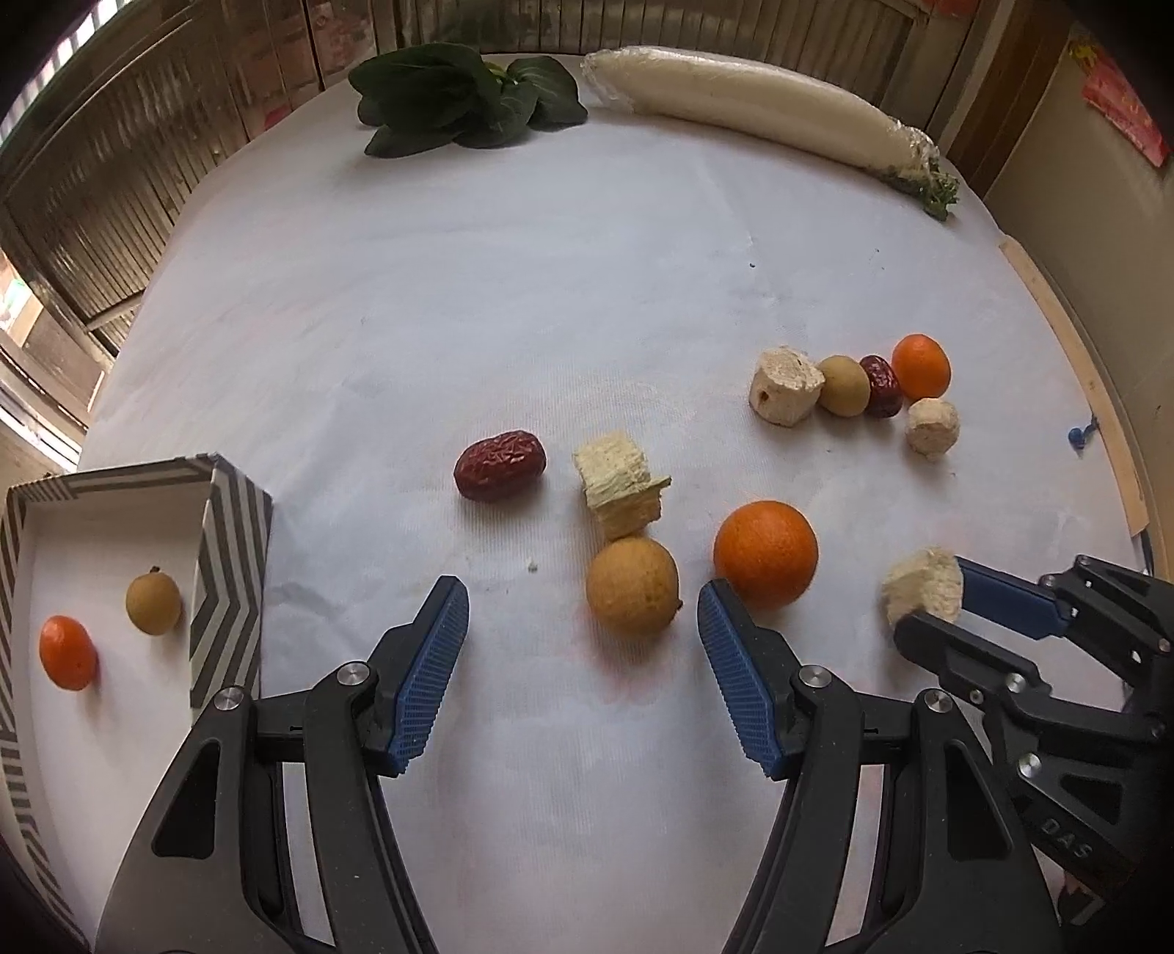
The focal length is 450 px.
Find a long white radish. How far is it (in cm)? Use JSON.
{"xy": [890, 150], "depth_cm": 23.4}
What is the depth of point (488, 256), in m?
0.188
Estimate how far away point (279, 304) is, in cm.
17.6
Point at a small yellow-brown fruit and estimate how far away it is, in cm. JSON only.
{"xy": [845, 392], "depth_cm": 15.0}
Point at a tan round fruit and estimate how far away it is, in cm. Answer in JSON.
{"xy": [633, 588], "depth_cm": 11.2}
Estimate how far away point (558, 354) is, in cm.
16.7
